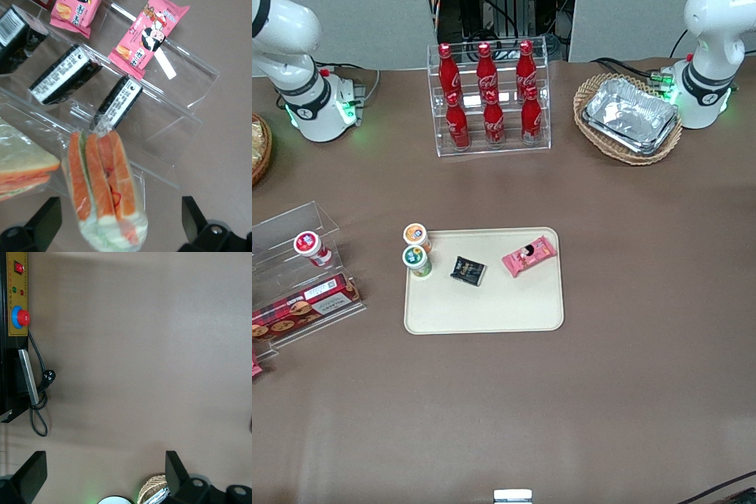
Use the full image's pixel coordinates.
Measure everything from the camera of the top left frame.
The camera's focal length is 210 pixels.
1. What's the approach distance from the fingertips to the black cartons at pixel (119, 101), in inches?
3.1 in more.
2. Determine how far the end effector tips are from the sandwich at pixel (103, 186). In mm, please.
Something like 18 mm.
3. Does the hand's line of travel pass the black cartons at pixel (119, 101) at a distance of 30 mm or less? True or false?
False
